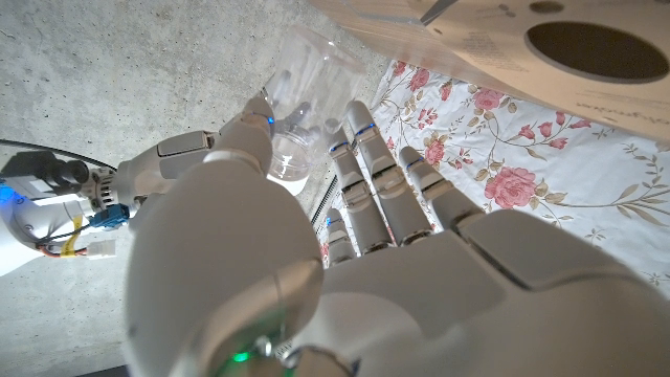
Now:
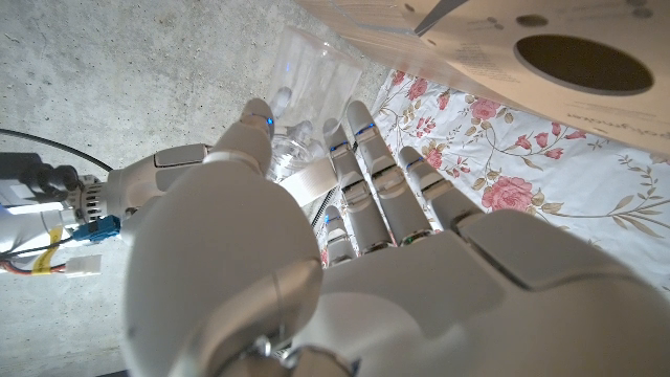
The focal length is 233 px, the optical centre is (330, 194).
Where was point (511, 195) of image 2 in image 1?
[514, 185]
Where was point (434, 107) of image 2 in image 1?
[436, 98]
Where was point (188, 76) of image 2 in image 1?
[187, 71]
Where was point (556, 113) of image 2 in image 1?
[564, 102]
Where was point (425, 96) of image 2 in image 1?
[427, 87]
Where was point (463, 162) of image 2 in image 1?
[465, 154]
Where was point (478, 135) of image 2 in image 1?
[481, 126]
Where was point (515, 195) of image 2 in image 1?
[518, 185]
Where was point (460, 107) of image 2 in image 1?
[462, 97]
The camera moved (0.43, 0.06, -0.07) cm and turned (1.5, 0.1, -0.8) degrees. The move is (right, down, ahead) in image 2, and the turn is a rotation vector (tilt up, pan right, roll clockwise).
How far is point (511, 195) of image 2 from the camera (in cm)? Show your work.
Match in image 1: (514, 185)
Lens distortion: small
Without the rotation = (514, 185) rotated by (-1.5, -0.1, 0.8) degrees = (513, 194)
Disparity in x = 513 - 511 = 2 px, too small to triangulate
Depth by eye ≈ 46.2 cm
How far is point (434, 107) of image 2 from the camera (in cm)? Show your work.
Match in image 1: (436, 98)
Lens distortion: small, but non-square pixels can throw off triangulation
Depth by eye ≈ 62.9 cm
